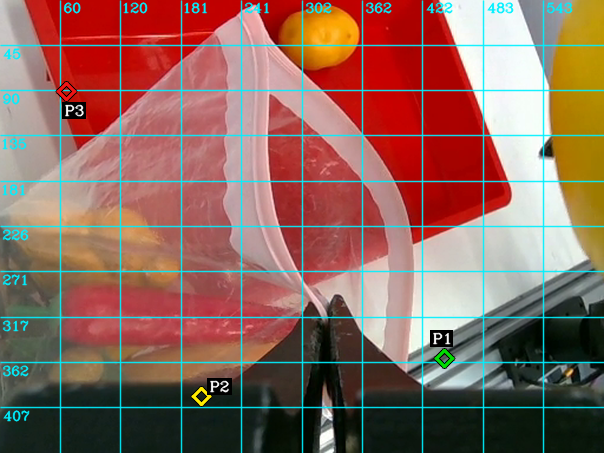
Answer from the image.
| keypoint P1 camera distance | 52.7 cm |
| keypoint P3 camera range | 32.9 cm |
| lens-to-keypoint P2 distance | 3.3 cm |
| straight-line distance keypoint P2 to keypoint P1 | 54.3 cm |
